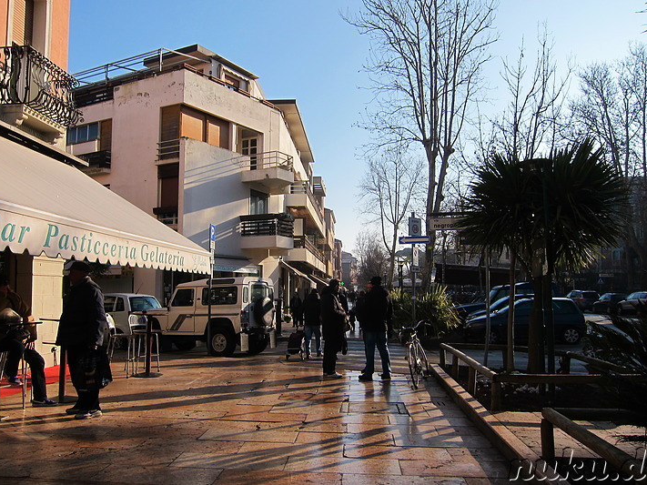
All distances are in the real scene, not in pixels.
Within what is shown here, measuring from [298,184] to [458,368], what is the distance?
25606mm

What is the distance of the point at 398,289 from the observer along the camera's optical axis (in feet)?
65.5

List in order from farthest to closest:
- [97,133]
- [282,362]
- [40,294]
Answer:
1. [97,133]
2. [282,362]
3. [40,294]

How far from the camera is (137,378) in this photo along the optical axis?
8958 mm

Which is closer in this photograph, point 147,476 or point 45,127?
point 147,476

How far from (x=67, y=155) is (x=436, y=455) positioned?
356 inches

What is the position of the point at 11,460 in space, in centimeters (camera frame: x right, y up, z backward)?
(-271, -190, -449)

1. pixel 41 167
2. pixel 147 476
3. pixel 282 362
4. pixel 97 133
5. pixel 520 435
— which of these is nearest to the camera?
pixel 147 476

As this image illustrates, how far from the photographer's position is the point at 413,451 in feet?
16.5

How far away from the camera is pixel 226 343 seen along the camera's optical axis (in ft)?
41.3

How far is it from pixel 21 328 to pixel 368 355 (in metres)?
5.28

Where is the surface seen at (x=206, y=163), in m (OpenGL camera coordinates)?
(-5.49, 3.70, -24.43)

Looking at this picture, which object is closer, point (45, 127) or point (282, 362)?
point (45, 127)

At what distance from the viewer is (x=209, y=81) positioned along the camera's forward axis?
24.9 meters

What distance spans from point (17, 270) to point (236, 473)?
22.8 feet

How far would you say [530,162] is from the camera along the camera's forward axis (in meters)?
7.45

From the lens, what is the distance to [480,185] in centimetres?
750

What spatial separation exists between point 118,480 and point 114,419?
2.15m

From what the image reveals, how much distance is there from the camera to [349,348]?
52.5 feet

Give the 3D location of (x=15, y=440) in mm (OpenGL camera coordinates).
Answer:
(-3018, -1940, -5056)

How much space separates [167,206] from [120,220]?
1690cm

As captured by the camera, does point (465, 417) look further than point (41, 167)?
No

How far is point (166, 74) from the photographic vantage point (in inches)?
940
